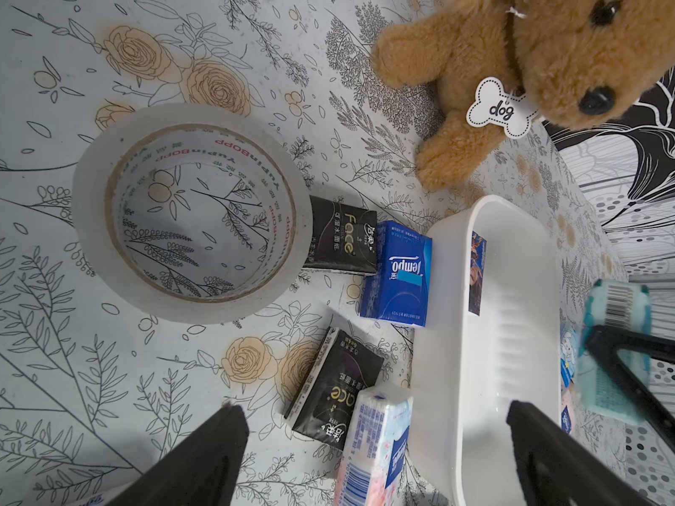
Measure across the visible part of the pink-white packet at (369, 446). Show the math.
Physical span ≈ 3.0 cm
Edge pixels: (345, 441), (392, 452)
Span in pixels = √((392 − 345)² + (452 − 441)²) = 48 px
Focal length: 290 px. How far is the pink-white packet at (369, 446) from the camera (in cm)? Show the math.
Depth = focal length × physical span ÷ span in pixels = 290 × 3.0 ÷ 48 = 18.1 cm
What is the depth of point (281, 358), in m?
0.19
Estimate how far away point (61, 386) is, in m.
0.13
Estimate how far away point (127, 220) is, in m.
0.15
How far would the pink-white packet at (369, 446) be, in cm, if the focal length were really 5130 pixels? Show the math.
Depth = focal length × physical span ÷ span in pixels = 5130 × 3.0 ÷ 48 = 320.6 cm
